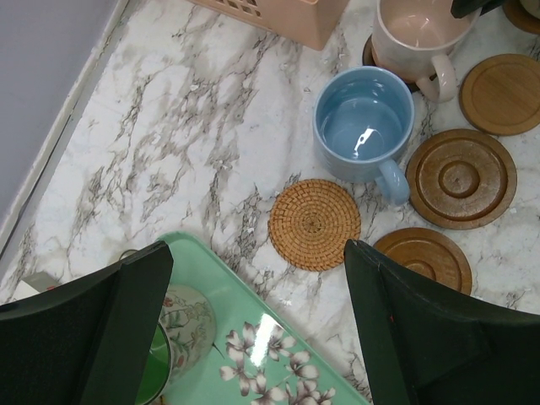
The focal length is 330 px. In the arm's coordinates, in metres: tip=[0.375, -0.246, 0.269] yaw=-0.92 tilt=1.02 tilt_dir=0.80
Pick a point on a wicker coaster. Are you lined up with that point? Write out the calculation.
Wicker coaster: at (315, 215)
Where the gripper would land if lowered straight down: (314, 248)
Error right in the image ≈ 0.003 m
Error up in the image ≈ 0.038 m
Image right, in the arm's axes = (cos(yaw), sin(yaw)) = (cos(-0.92), sin(-0.92)) = (0.606, -0.796)
Image up, in the arm's axes = (-sin(yaw), cos(yaw)) = (0.796, 0.606)
Move = error right × image right + error up × image up = 0.003 × (0.606, -0.796) + 0.038 × (0.796, 0.606) = (0.032, 0.021) m
New position = tip + move = (0.375, -0.246) + (0.032, 0.021) = (0.407, -0.225) m
Distance to move = √(0.032² + 0.021²) = 0.038 m
Lined up (within 0.02 m)? 0.038 ≥ 0.02, so no
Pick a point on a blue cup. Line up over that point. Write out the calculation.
Blue cup: at (364, 109)
Where the gripper would land if lowered straight down: (314, 248)
Error right in the image ≈ 0.062 m
Error up in the image ≈ 0.151 m
Image right, in the arm's axes = (cos(yaw), sin(yaw)) = (cos(-0.92), sin(-0.92)) = (0.606, -0.796)
Image up, in the arm's axes = (-sin(yaw), cos(yaw)) = (0.796, 0.606)
Move = error right × image right + error up × image up = 0.062 × (0.606, -0.796) + 0.151 × (0.796, 0.606) = (0.158, 0.042) m
New position = tip + move = (0.375, -0.246) + (0.158, 0.042) = (0.533, -0.204) m
Distance to move = √(0.158² + 0.042²) = 0.163 m
Lined up before moving (within 0.02 m)? 0.163 ≥ 0.02, so no
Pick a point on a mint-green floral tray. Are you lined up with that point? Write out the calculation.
Mint-green floral tray: at (261, 364)
Where the gripper would land if lowered straight down: (314, 248)
Error right in the image ≈ -0.065 m
Error up in the image ≈ -0.135 m
Image right, in the arm's axes = (cos(yaw), sin(yaw)) = (cos(-0.92), sin(-0.92)) = (0.606, -0.796)
Image up, in the arm's axes = (-sin(yaw), cos(yaw)) = (0.796, 0.606)
Move = error right × image right + error up × image up = -0.065 × (0.606, -0.796) + (-0.135) × (0.796, 0.606) = (-0.147, -0.030) m
New position = tip + move = (0.375, -0.246) + (-0.147, -0.030) = (0.228, -0.276) m
Distance to move = √((-0.147)² + (-0.030)²) = 0.150 m
Lined up (within 0.02 m)? 0.150 ≥ 0.02, so no
